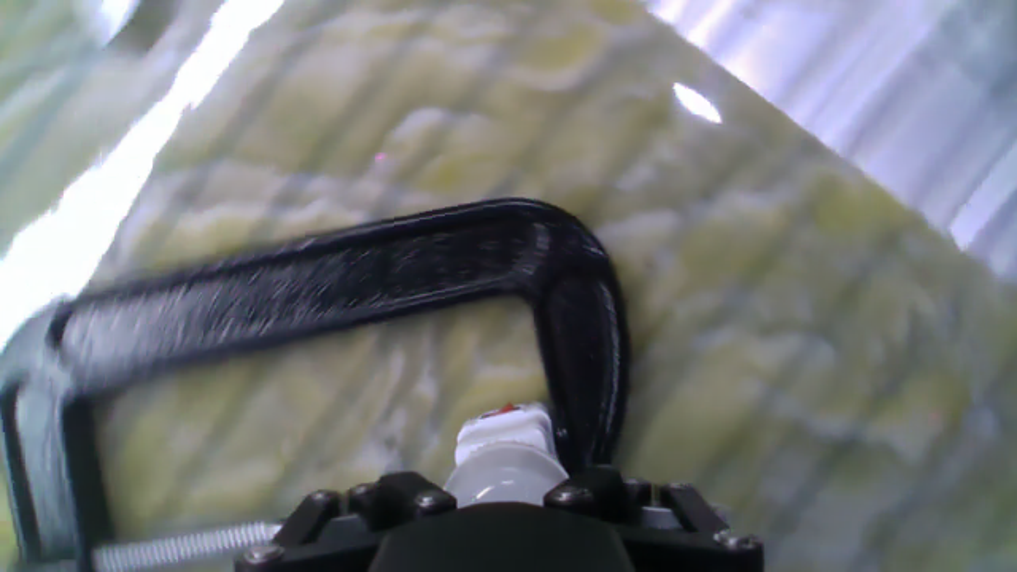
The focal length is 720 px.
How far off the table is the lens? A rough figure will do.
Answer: Around 34 centimetres.
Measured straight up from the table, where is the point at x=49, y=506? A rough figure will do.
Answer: Around 2 centimetres.
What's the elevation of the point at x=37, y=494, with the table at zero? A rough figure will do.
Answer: Around 2 centimetres.
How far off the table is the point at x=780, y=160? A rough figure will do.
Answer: Around 0 centimetres.
